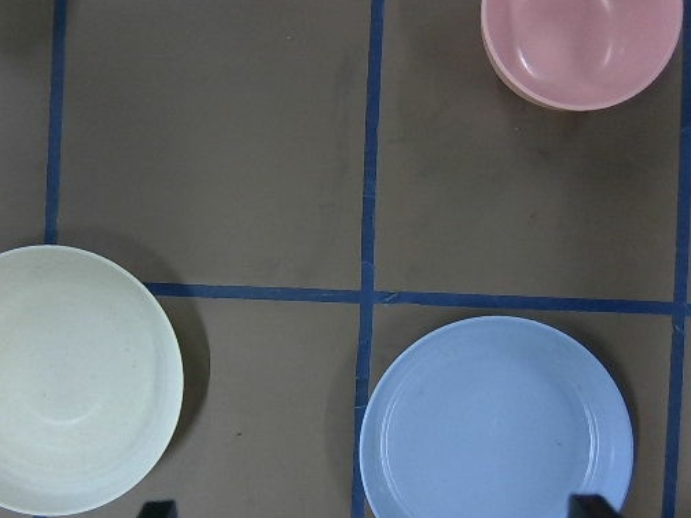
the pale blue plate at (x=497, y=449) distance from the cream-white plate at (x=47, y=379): 14 in.
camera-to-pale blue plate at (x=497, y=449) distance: 19 in.
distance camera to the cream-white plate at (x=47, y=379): 19 in.
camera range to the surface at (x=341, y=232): 20 in.
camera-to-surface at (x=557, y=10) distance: 20 in.
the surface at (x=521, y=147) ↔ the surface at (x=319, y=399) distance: 10 in.
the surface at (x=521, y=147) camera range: 20 in.
